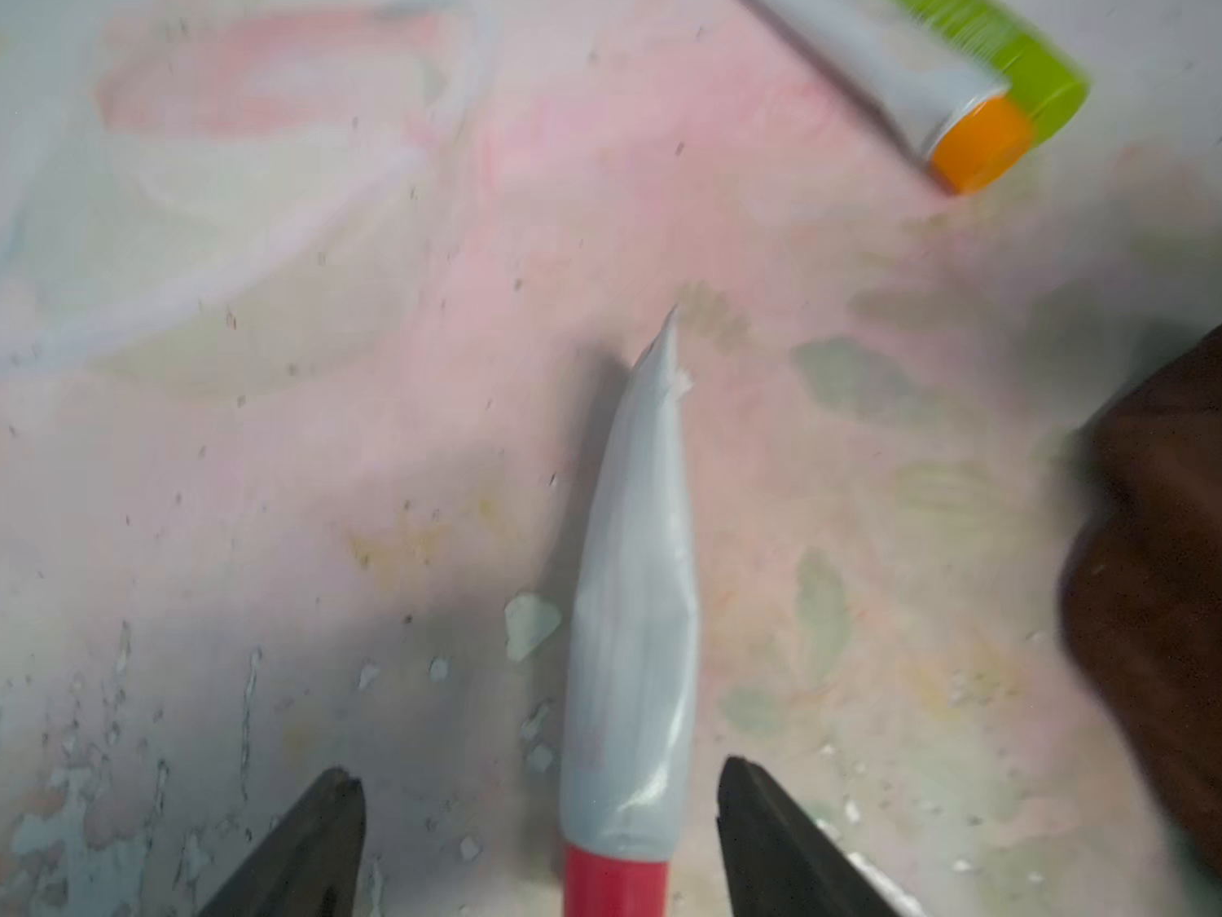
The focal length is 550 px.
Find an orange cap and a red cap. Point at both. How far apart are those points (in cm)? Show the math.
Orange cap: at (988, 140), depth ≈ 20.7 cm
Red cap: at (608, 888), depth ≈ 13.6 cm
Difference across the image ≈ 26.1 cm
Depth difference = 20.7 - 13.6 = 7.1 cm
Distance = √(difference across the image² + depth difference²) = √(26.1² + 7.1²) = 27.0 cm
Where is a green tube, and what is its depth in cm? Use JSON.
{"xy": [972, 22], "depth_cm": 22.5}
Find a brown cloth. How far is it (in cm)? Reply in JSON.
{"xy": [1178, 667], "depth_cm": 15.8}
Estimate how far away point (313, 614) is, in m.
0.178
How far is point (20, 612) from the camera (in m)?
0.179
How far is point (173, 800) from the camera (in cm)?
16.2
